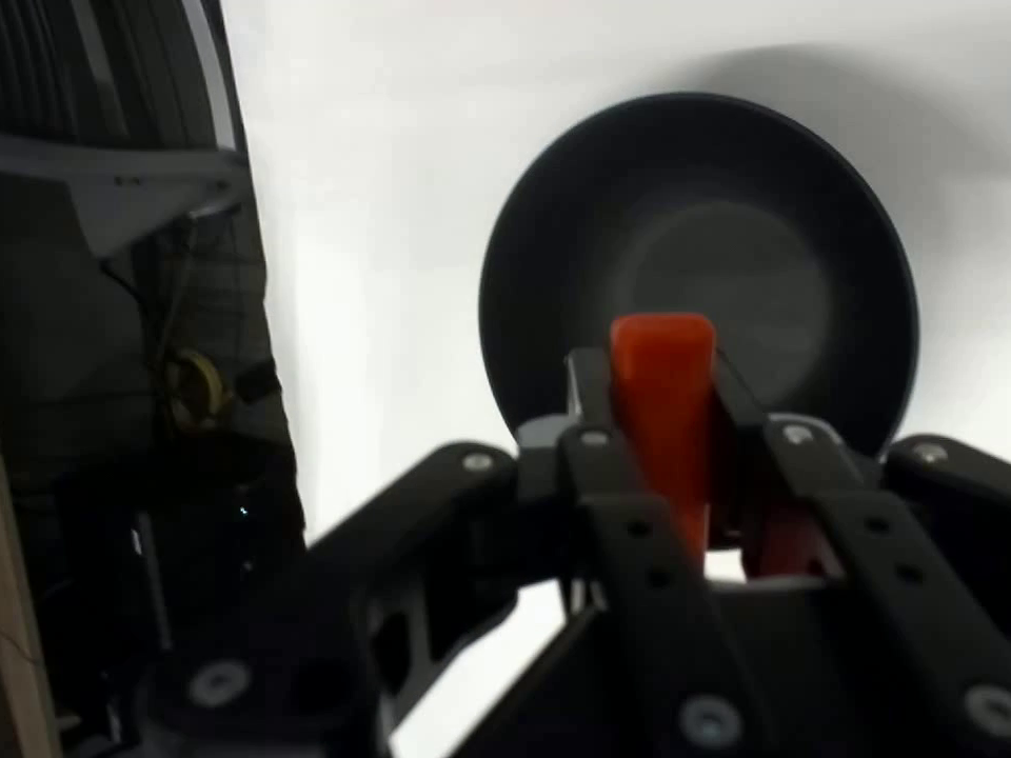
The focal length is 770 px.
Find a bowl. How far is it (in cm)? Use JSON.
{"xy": [556, 232], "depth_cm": 38.7}
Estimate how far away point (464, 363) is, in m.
0.499
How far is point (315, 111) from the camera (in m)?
0.529
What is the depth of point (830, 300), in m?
0.344
